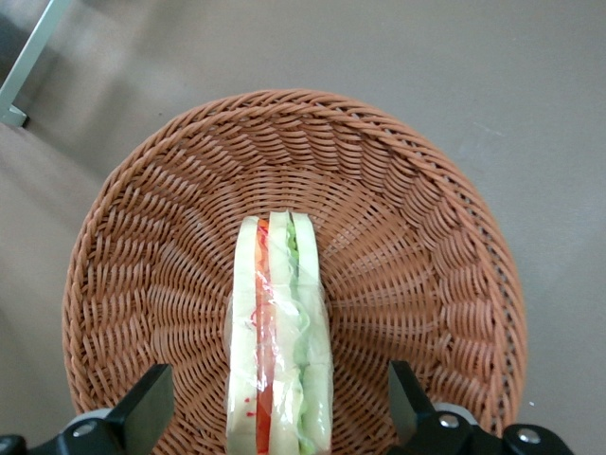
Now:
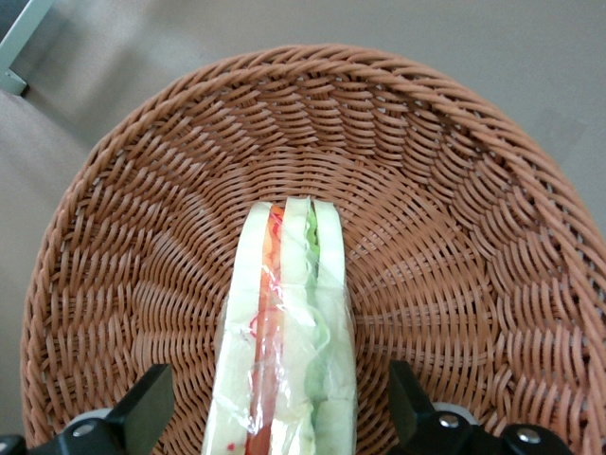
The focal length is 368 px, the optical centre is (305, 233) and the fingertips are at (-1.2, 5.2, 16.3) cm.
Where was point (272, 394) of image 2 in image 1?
[271, 364]
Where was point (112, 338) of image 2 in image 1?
[134, 334]
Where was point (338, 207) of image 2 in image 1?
[311, 216]
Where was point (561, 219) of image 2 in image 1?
[473, 223]
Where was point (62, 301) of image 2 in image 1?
[92, 308]
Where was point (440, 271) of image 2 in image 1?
[395, 261]
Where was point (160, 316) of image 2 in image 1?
[172, 312]
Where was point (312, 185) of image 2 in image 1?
[290, 198]
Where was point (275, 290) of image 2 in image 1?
[267, 289]
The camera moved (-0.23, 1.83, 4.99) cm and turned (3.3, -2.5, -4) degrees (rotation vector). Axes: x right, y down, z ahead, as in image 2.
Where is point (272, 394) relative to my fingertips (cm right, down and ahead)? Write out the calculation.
In image 1: (271, 364)
Lens distortion: small
Corrected for the turn = (271, 364) rotated by (-3.3, 2.5, 4) degrees = (277, 386)
Disparity in y = 386 − 394 = -8 px, too small to triangulate
Depth by eye ≈ 12.2 cm
Right of the camera = (x − centre x) × depth ÷ focal length = (272 − 305) × 12.2 ÷ 368 = -1.1 cm
Down from the camera = (y − centre y) × depth ÷ focal length = (394 − 233) × 12.2 ÷ 368 = 5.3 cm
From the fingertips = (right, down, depth) − fingertips = (-1.1, 5.3, 12.2) − (-1.2, 5.2, 16.3) = (0.1, 0.1, -4.1) cm
Between the fingers? maybe
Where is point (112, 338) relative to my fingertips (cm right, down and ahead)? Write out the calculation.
In image 1: (134, 334)
Lens distortion: small
Corrected for the turn = (134, 334) rotated by (-3.3, 2.5, 4) degrees = (143, 343)
Disparity in x = 143 − 112 = 31 px
Pixels from centre = 143 − 305 = -162 px
Depth = (focal length × move right − pixels from centre × move ahead) ÷ disparity = (368 × (-0.23) − (-162) × 4.99) ÷ 31 = (-84.64 − (-808.38)) ÷ 31 = 723.74 ÷ 31 = 23.3 cm
Right of the camera ≈ -12.4 cm
Down from the camera ≈ 6.7 cm
From the fingertips = (right, down, depth) − fingertips = (-12.4, 6.7, 23.3) − (-1.2, 5.2, 16.3) = (-11.2, 1.5, 7.0) cm
Between the fingers? no
